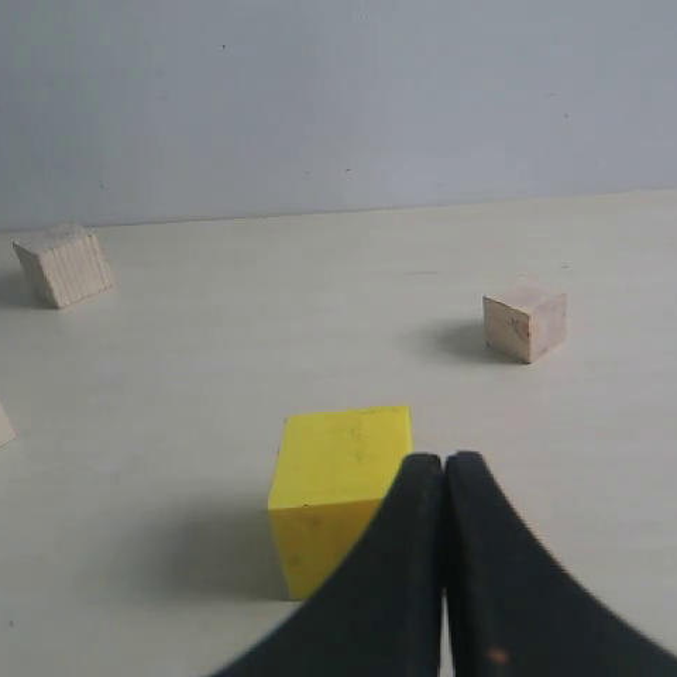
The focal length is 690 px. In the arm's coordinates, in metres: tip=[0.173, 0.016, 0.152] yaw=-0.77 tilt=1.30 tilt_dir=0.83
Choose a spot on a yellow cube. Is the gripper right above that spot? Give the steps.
Yellow cube: at (334, 488)
Spot straight below the gripper: below the picture
Error right in the picture ≈ -0.052 m
Error up in the picture ≈ 0.117 m
Picture right, in the arm's axes = (cos(yaw), sin(yaw)) = (cos(-0.77), sin(-0.77)) = (0.718, -0.696)
Picture up, in the arm's axes = (-sin(yaw), cos(yaw)) = (0.696, 0.718)
Move = error right × picture right + error up × picture up = -0.052 × (0.718, -0.696) + 0.117 × (0.696, 0.718) = (0.044, 0.120) m
New position = tip + move = (0.173, 0.016) + (0.044, 0.120) = (0.217, 0.136) m
Distance to move = √(0.044² + 0.120²) = 0.128 m
Lined up (within 0.02 m)? 0.128 ≥ 0.02, so no
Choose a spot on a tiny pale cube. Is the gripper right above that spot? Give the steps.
Tiny pale cube: at (525, 323)
Spot straight below the gripper: below the picture
Error right in the picture ≈ 0.046 m
Error up in the picture ≈ 0.274 m
Picture right, in the arm's axes = (cos(yaw), sin(yaw)) = (cos(-0.77), sin(-0.77)) = (0.718, -0.696)
Picture up, in the arm's axes = (-sin(yaw), cos(yaw)) = (0.696, 0.718)
Move = error right × picture right + error up × picture up = 0.046 × (0.718, -0.696) + 0.274 × (0.696, 0.718) = (0.224, 0.165) m
New position = tip + move = (0.173, 0.016) + (0.224, 0.165) = (0.397, 0.181) m
Distance to move = √(0.224² + 0.165²) = 0.278 m
Lined up (within 0.02 m)? 0.278 ≥ 0.02, so no
